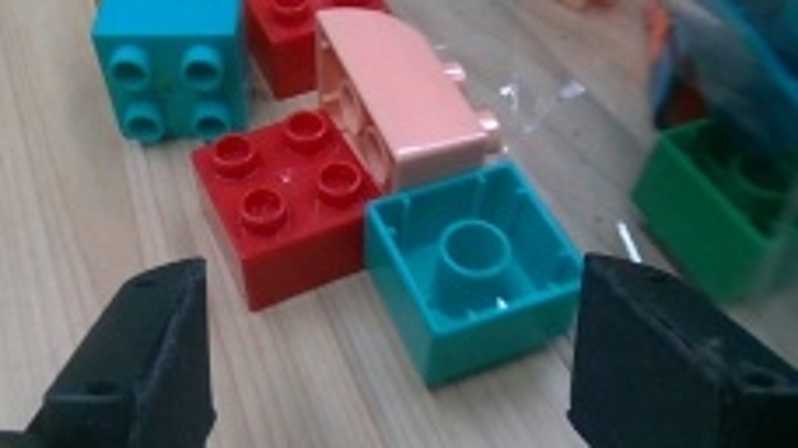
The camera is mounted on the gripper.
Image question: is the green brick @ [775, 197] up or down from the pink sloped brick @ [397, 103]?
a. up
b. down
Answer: b.
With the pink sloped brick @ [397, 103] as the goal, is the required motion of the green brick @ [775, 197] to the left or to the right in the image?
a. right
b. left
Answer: b.
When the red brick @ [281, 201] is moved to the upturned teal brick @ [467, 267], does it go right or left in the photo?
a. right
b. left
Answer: a.
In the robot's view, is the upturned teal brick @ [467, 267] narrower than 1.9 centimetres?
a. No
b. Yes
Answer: a.
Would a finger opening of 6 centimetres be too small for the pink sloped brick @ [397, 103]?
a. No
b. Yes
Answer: a.
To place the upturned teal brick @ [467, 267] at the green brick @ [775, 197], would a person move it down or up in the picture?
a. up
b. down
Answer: a.
